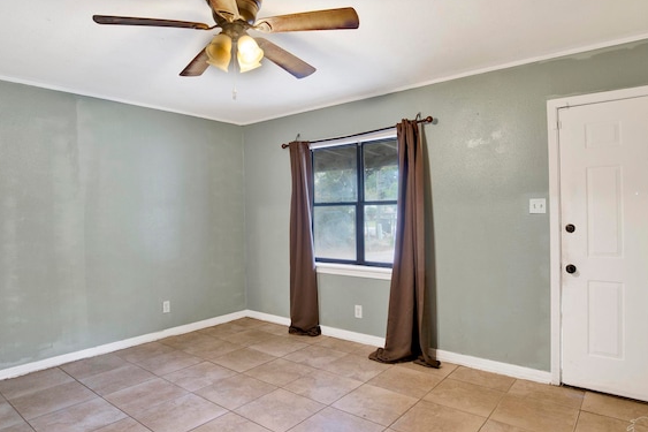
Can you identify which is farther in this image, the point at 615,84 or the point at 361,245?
the point at 361,245

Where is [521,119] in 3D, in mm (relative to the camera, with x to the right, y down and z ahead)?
(1513, -741, 2910)

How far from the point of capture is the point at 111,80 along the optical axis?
3.15 m

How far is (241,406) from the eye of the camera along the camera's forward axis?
2.60 m

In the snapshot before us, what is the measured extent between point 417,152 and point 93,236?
3047mm

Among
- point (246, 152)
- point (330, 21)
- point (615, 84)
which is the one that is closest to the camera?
point (330, 21)

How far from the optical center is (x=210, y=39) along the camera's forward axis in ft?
7.98

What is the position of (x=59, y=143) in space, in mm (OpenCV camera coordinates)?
(-2331, -639, 3344)

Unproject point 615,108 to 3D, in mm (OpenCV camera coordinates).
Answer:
(1977, -728, 2584)

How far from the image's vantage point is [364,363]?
10.9ft

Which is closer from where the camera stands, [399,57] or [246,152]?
[399,57]

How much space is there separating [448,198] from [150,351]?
309cm

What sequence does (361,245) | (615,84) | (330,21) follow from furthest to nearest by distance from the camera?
(361,245), (615,84), (330,21)

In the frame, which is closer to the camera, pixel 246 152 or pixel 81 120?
pixel 81 120

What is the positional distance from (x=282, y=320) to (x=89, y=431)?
2.33m

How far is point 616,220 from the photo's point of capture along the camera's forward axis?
260cm

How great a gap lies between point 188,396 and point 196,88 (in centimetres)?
253

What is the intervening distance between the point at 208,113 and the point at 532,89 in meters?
3.22

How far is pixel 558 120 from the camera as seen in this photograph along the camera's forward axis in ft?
9.08

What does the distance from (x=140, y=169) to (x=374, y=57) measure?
8.49 ft

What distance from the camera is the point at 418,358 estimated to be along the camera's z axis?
3306mm

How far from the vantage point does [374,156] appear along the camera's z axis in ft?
12.5

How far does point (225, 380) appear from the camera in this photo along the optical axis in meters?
3.00
